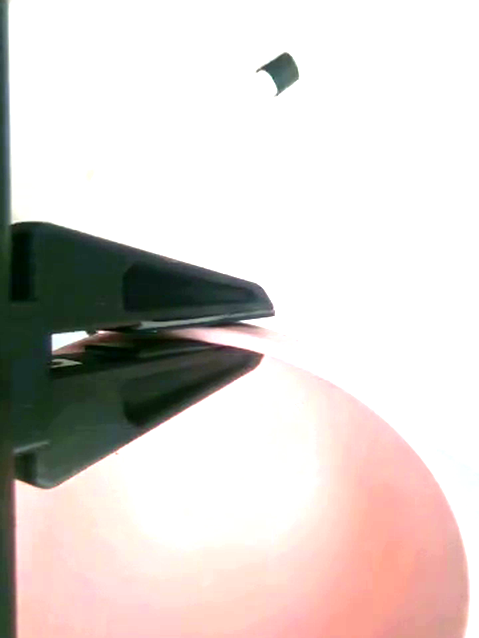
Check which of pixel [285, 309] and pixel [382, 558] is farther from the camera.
Pixel [285, 309].
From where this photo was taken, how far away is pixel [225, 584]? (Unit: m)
0.170 m.
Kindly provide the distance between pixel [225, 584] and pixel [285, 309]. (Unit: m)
0.293 m.
